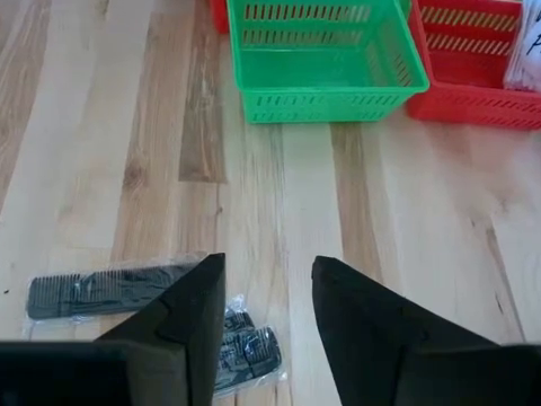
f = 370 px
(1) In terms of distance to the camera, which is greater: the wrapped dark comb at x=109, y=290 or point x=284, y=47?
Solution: Point x=284, y=47 sits farther back.
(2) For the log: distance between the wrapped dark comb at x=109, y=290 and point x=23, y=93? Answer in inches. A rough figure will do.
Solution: roughly 8 in
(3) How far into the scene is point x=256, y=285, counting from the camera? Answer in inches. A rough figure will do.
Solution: That's 11 in.
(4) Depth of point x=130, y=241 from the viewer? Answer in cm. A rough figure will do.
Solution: It's roughly 26 cm from the lens.
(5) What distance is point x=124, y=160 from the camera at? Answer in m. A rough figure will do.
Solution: I'd say 0.29 m.
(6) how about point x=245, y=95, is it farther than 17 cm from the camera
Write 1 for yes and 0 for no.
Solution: 1
